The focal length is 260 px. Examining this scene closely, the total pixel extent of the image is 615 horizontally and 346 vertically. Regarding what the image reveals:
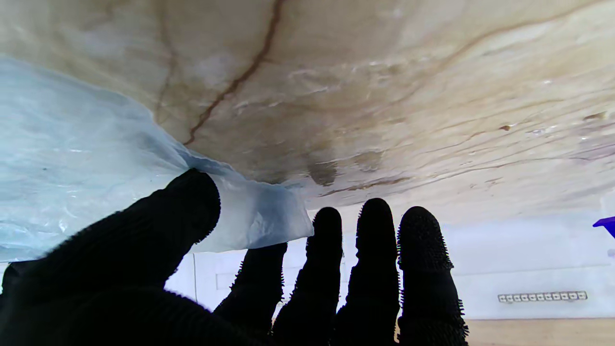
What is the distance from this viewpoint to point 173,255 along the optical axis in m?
0.066

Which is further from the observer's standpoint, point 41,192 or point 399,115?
point 41,192

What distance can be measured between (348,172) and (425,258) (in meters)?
0.047

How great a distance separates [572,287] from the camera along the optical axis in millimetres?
275

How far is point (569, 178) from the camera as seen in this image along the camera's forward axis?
0.155 m

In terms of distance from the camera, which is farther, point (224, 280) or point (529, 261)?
point (224, 280)

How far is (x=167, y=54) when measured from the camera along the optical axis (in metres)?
0.049

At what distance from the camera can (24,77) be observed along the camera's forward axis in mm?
52

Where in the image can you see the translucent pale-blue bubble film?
[86, 168]

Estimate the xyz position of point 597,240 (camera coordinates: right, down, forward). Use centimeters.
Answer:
(31.8, 6.2, 27.5)

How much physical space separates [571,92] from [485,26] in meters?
0.045

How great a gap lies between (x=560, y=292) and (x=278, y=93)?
38.5 centimetres

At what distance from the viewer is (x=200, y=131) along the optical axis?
7.7 cm

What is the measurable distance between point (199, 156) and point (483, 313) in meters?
0.365

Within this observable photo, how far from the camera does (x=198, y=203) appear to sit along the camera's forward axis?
0.077m

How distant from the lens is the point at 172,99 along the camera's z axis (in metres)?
0.062

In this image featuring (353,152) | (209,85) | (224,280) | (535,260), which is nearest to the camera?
(209,85)

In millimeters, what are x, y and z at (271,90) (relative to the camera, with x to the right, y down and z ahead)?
(-7, -21, 61)
